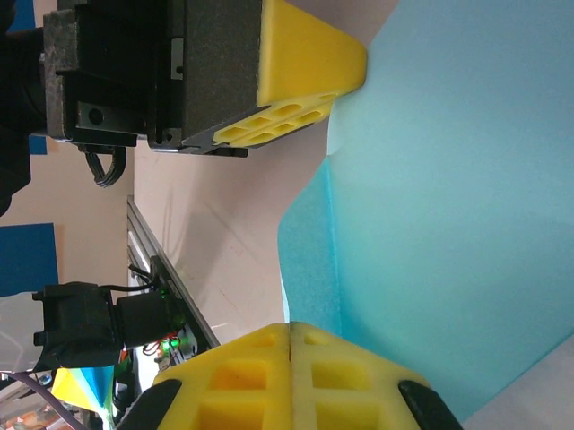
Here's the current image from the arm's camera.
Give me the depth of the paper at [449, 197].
Approximately 4.8 inches
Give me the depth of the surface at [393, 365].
Approximately 2.7 inches
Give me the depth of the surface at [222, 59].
Approximately 4.7 inches
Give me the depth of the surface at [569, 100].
Approximately 3.9 inches
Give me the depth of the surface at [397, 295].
Approximately 5.4 inches
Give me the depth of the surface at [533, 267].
Approximately 4.2 inches
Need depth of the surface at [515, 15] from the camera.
Approximately 4.2 inches
